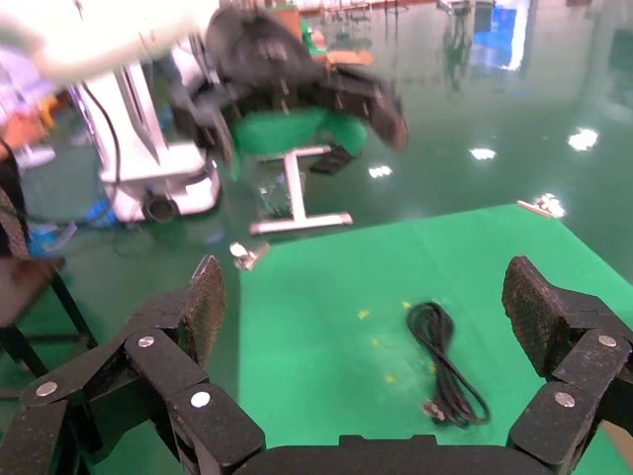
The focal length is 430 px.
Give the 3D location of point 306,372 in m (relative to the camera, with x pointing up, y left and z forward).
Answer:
(-0.179, 0.013, 0.571)

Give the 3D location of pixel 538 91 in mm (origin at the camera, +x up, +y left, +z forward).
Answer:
(1142, -1737, 3296)

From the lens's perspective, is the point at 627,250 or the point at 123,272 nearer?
the point at 627,250

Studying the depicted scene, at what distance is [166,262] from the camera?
225.1 centimetres

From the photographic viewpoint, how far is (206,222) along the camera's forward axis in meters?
2.577

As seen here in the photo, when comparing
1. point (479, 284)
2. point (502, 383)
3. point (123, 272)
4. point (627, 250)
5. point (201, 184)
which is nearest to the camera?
point (502, 383)

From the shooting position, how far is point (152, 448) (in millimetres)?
1413

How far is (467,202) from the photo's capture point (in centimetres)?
223.2

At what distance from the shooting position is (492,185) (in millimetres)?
2316

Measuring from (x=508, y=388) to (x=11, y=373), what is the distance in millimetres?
1864

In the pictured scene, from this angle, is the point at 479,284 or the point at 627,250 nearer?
the point at 479,284

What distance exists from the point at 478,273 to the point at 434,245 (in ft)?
0.331

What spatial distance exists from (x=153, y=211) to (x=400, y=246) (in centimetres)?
201.2

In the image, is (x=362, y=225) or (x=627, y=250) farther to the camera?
(x=362, y=225)

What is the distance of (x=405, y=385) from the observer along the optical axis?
0.537 m

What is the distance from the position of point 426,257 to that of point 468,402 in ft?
0.972

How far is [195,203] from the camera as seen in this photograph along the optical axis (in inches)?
101.96

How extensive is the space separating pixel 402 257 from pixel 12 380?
1.668 metres

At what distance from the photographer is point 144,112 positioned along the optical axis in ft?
7.457

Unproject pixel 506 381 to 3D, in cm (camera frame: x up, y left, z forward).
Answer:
(-18.0, -23.8, 52.4)

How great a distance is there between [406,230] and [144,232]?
6.695 feet

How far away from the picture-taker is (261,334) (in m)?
0.641

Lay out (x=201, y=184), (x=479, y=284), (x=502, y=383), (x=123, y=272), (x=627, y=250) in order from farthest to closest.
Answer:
(x=201, y=184)
(x=123, y=272)
(x=627, y=250)
(x=479, y=284)
(x=502, y=383)
